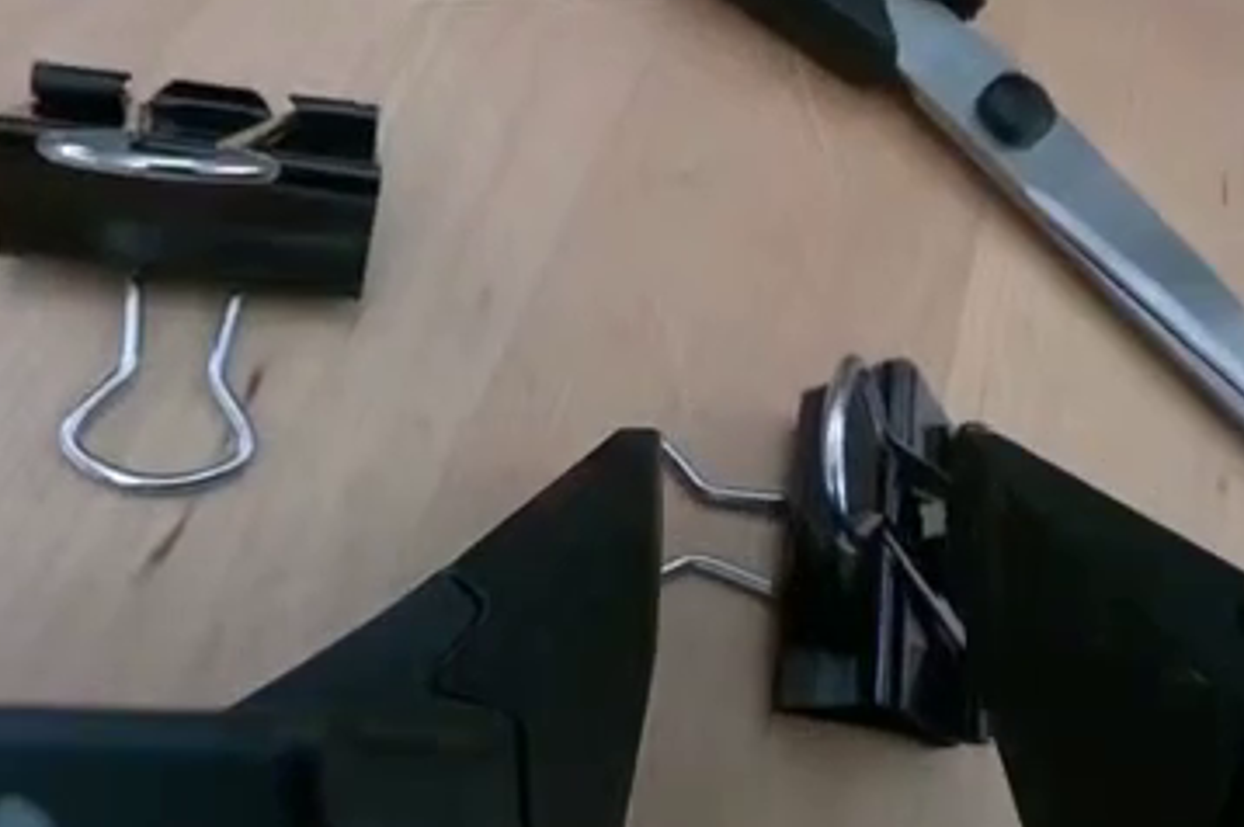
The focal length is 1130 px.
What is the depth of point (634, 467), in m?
0.10
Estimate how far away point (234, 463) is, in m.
0.10
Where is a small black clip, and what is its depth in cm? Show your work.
Pixel: (870, 564)
Edge pixels: (879, 363), (879, 727)
Size in the image = 727 - 363 = 364 px
True size ~ 3.7 cm
Distance from the camera = focal length * true size / size in the image = 1130 * 3.7 / 364 = 11.5 cm
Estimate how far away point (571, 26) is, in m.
0.14
